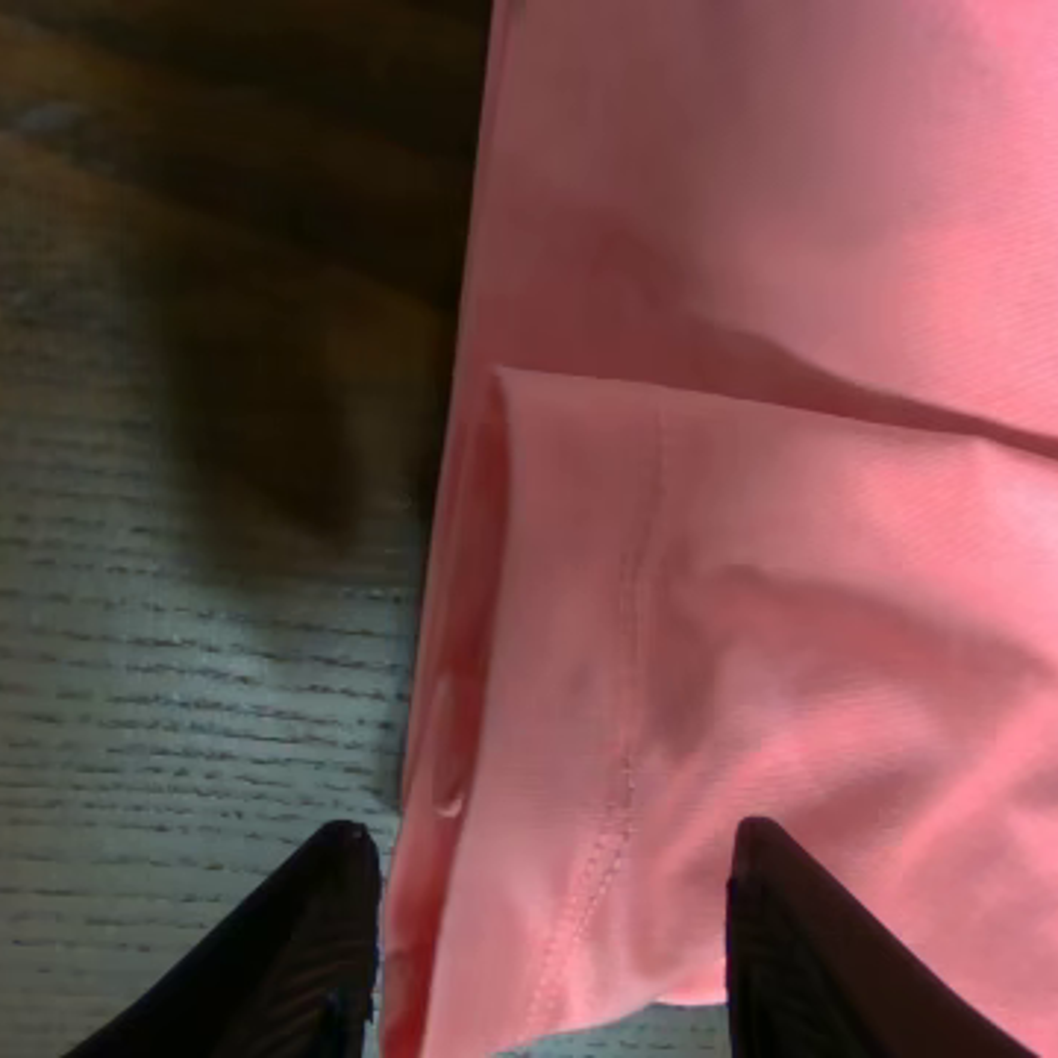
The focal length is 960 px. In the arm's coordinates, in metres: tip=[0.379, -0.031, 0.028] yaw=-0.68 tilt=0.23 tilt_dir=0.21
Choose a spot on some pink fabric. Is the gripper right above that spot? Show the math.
Pink fabric: pixel (947, 568)
Spot straight below the gripper: (488, 708)
Gap right in the image ≈ 0.064 m
Gap up in the image ≈ 0.017 m
Image right, in the arm's axes = (cos(yaw), sin(yaw)) = (cos(-0.68), sin(-0.68)) = (0.778, -0.629)
Image up, in the arm's axes = (-sin(yaw), cos(yaw)) = (0.629, 0.778)
Move = gap right * image right + gap up * image up = 0.064 * (0.778, -0.629) + 0.017 * (0.629, 0.778) = (0.060, -0.027) m
Goal = tip + move = (0.379, -0.031) + (0.060, -0.027) = (0.439, -0.058) m
Distance to move = sqrt(0.060^2 + (-0.027)^2) = 0.066 m
Lined up (within 0.02 m)? 0.066 >= 0.02, so no
